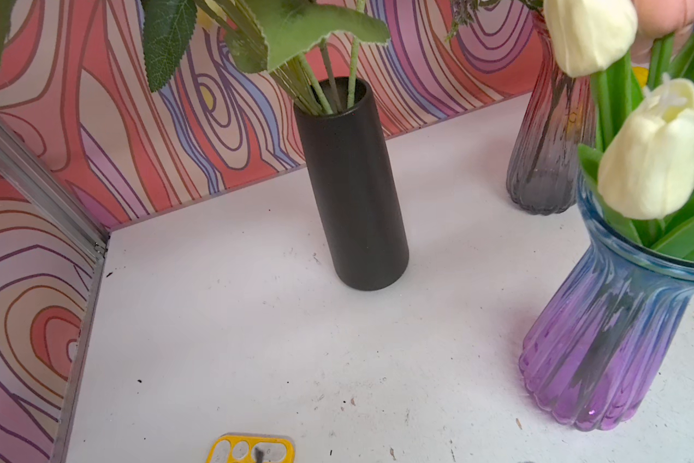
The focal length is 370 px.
If the black vase stays put and the yellow calculator is nudged sideways toward it, is the yellow calculator nudged left or right?
Answer: Right
Calling sorted(objects, key=lambda o: o.y) on pixel coordinates with y pointing down, which is first, the yellow calculator or the black vase?
Answer: The black vase
Which way in the image should the yellow calculator be dragged so it ends up nearer the black vase, left or right?
Answer: Right
If you cropped rows off the bottom of the photo one at a time, which of the black vase or the yellow calculator would disappear first?
Answer: The yellow calculator
